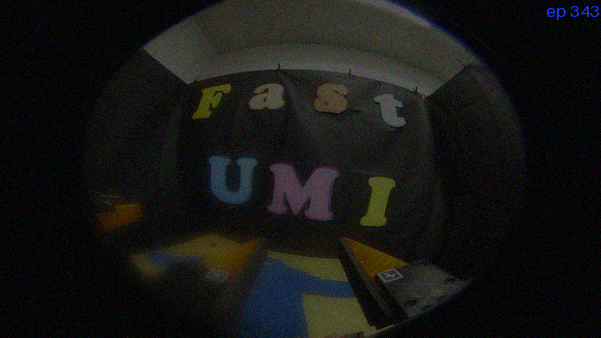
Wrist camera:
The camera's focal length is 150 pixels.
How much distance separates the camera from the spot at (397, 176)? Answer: 71.8 cm
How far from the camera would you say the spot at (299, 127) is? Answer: 77.9 cm
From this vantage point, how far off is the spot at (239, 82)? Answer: 83.6 cm
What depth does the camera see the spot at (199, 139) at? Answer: 84.8 cm
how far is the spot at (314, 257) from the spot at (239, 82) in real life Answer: 142.8 cm
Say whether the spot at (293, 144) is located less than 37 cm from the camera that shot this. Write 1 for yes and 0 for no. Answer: 0
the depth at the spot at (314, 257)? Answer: 76.8 cm
